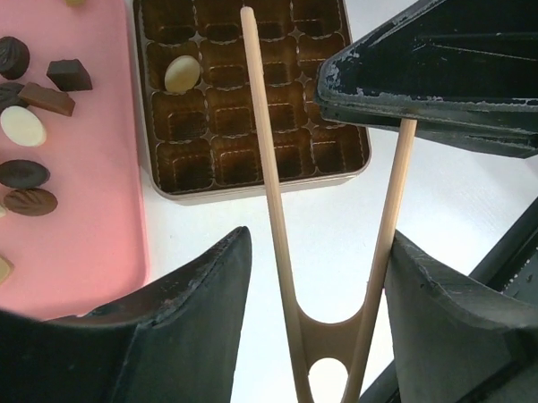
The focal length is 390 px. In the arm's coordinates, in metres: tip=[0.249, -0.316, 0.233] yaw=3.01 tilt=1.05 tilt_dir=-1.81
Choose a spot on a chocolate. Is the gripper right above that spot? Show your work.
Chocolate: at (9, 58)
Going straight down, the gripper lands at: (274, 246)
Gap right in the image ≈ -0.232 m
Gap up in the image ≈ 0.159 m
Image right, in the arm's axes = (cos(yaw), sin(yaw)) = (cos(3.01), sin(3.01)) = (-0.991, 0.131)
Image up, in the arm's axes = (-sin(yaw), cos(yaw)) = (-0.131, -0.991)
Move = gap right × image right + gap up × image up = -0.232 × (-0.991, 0.131) + 0.159 × (-0.131, -0.991) = (0.209, -0.188) m
Goal = tip + move = (0.249, -0.316) + (0.209, -0.188) = (0.458, -0.504) m
Length of the move = √(0.209² + (-0.188)²) = 0.281 m
Lined up (within 0.02 m)? 0.281 ≥ 0.02, so no
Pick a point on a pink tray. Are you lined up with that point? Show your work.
Pink tray: at (75, 251)
Going straight down, the gripper lands at: (274, 246)
Gap right in the image ≈ -0.172 m
Gap up in the image ≈ -0.005 m
Image right, in the arm's axes = (cos(yaw), sin(yaw)) = (cos(3.01), sin(3.01)) = (-0.991, 0.131)
Image up, in the arm's axes = (-sin(yaw), cos(yaw)) = (-0.131, -0.991)
Move = gap right × image right + gap up × image up = -0.172 × (-0.991, 0.131) + (-0.005) × (-0.131, -0.991) = (0.171, -0.018) m
Goal = tip + move = (0.249, -0.316) + (0.171, -0.018) = (0.420, -0.334) m
Length of the move = √(0.171² + (-0.018)²) = 0.172 m
Lined up (within 0.02 m)? 0.172 ≥ 0.02, so no
